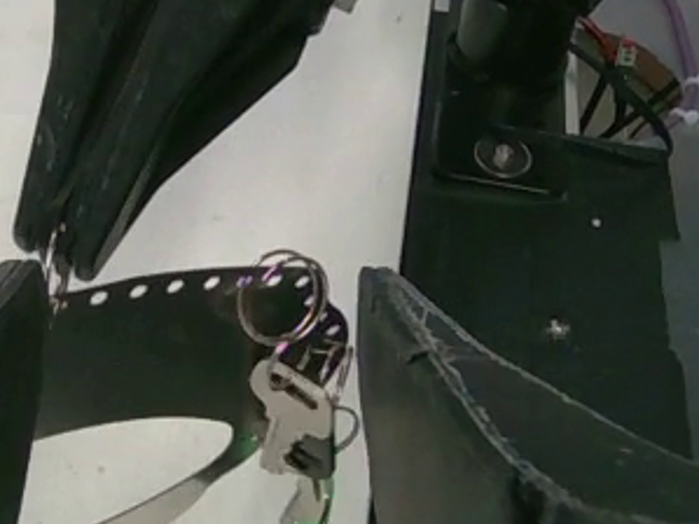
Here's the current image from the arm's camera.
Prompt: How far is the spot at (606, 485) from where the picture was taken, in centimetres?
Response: 7.5 cm

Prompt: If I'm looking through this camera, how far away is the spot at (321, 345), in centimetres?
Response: 20.2 cm

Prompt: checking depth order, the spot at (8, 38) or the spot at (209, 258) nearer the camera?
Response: the spot at (209, 258)

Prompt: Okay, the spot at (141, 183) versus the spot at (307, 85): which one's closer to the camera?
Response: the spot at (141, 183)

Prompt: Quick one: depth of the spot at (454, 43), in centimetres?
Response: 58.5 cm

